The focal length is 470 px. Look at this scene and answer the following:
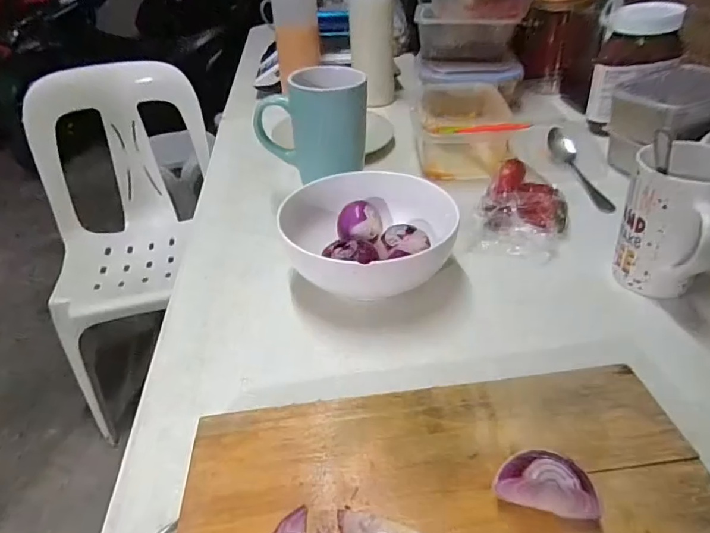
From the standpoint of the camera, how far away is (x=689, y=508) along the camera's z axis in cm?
26.4

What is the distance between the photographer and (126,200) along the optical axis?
118.4cm

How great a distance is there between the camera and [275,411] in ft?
1.113

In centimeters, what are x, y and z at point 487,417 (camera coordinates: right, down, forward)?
(9.2, 10.5, 32.3)

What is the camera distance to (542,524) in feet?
0.866

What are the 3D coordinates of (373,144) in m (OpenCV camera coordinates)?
(0.028, -0.186, 0.714)

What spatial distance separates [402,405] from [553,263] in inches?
10.39

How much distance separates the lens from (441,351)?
41.2 centimetres

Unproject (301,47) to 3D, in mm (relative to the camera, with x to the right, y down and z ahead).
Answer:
(-94, -386, 823)

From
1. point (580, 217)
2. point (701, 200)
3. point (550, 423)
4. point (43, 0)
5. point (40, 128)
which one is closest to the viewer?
point (550, 423)

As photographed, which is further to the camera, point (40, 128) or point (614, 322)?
point (40, 128)

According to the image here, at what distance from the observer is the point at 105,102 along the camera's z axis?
43.29 inches

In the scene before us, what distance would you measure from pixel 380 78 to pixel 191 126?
0.527 m

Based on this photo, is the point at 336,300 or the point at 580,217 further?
the point at 580,217

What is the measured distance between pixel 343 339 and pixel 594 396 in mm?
206

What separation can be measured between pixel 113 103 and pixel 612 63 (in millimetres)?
1039

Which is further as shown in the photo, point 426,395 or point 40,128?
point 40,128

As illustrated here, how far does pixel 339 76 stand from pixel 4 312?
1.539m

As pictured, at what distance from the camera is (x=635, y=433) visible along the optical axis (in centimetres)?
30.1

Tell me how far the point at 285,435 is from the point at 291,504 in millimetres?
48

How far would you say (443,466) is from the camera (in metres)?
0.296

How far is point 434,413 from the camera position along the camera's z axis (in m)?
0.329

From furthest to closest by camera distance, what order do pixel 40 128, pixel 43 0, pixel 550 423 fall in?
1. pixel 43 0
2. pixel 40 128
3. pixel 550 423
